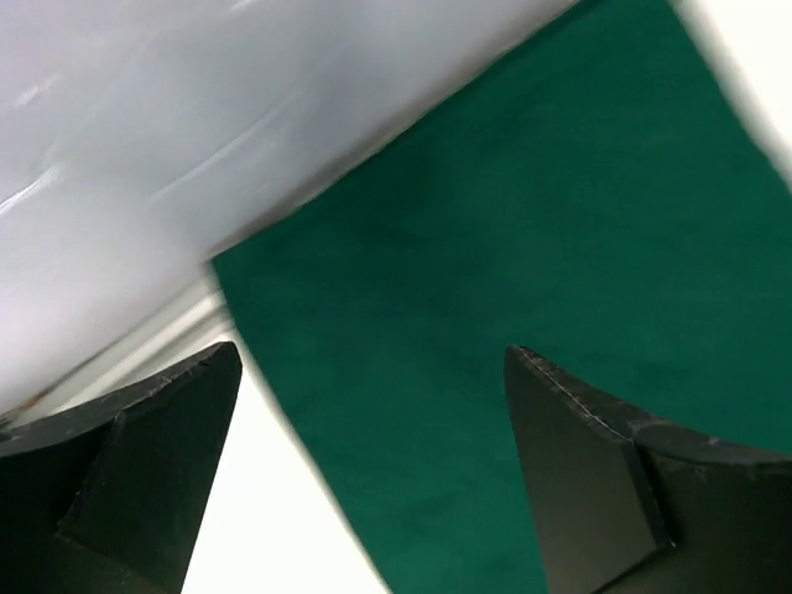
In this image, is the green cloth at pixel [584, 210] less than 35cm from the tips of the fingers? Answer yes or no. yes
